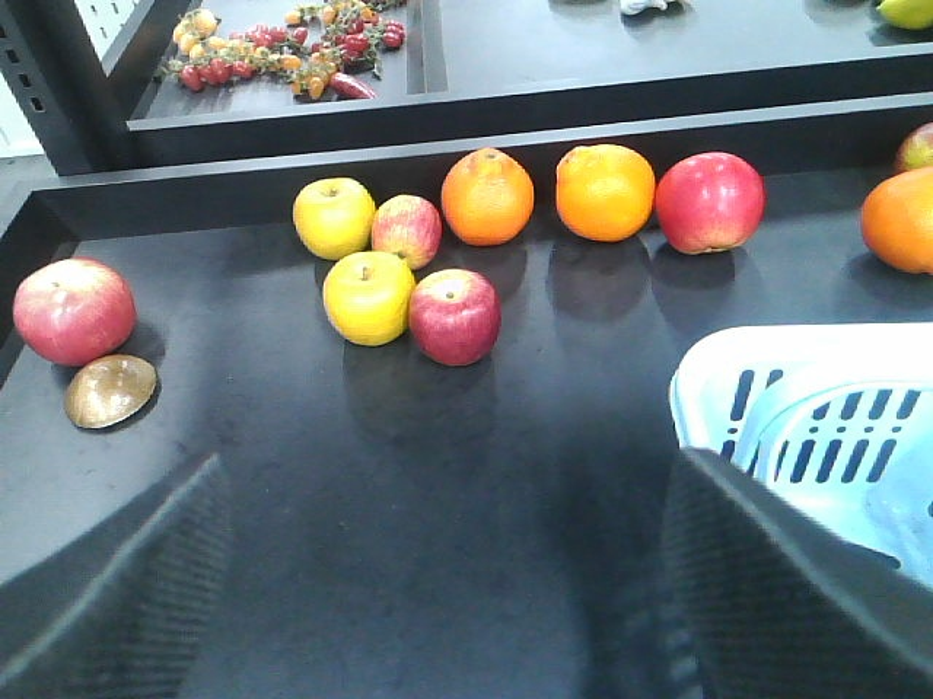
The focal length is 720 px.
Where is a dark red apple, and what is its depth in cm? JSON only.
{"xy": [73, 306], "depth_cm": 59.7}
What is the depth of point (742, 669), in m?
0.093
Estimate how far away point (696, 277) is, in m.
0.671
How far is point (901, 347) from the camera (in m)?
0.396
